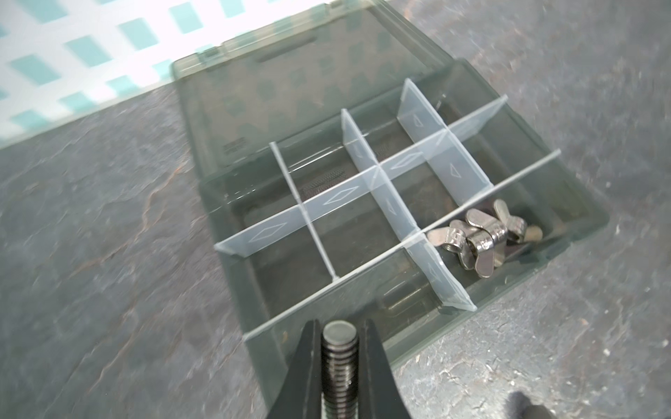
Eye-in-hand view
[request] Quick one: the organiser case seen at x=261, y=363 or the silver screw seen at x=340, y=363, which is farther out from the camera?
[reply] organiser case
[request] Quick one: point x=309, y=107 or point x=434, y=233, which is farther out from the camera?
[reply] point x=309, y=107
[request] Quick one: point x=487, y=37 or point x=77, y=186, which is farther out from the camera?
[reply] point x=487, y=37
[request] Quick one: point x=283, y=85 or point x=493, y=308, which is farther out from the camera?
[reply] point x=283, y=85
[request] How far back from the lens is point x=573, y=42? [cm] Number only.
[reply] 32
